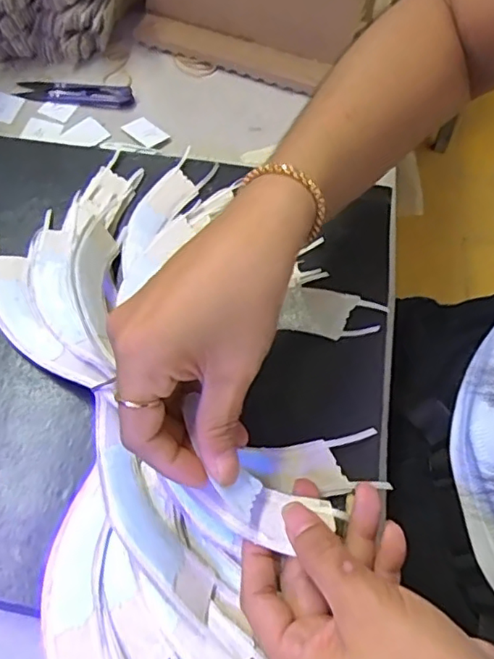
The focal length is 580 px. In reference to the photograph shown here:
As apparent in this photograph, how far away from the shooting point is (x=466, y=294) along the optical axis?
1415mm

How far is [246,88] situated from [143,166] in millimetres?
136

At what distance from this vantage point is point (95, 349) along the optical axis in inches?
12.50

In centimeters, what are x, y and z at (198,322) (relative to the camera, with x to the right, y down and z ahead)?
(-2.1, -0.3, 23.3)

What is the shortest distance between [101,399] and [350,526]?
0.141 meters

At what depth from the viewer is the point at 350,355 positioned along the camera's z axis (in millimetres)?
359

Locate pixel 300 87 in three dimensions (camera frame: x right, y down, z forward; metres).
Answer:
(0.044, -0.204, 0.484)

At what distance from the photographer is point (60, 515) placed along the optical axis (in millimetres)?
301

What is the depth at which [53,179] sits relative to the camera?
1.327 ft

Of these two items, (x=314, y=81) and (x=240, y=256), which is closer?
(x=240, y=256)

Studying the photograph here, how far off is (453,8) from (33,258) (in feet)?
0.945

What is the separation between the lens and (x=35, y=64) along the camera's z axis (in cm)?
48.6

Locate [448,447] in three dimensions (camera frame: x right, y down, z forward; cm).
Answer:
(12.1, 7.1, 36.1)

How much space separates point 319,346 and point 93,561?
17.6 cm

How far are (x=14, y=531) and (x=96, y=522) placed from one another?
4.6 centimetres

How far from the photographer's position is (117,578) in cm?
28.5

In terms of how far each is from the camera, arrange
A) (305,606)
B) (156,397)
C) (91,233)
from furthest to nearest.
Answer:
(91,233)
(305,606)
(156,397)

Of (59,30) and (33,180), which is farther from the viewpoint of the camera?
(59,30)

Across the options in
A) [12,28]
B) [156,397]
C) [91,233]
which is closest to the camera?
[156,397]

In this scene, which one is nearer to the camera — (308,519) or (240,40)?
(308,519)

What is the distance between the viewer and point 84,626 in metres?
0.272

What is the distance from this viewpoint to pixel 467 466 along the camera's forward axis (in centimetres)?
33.4

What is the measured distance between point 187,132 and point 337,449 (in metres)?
0.281
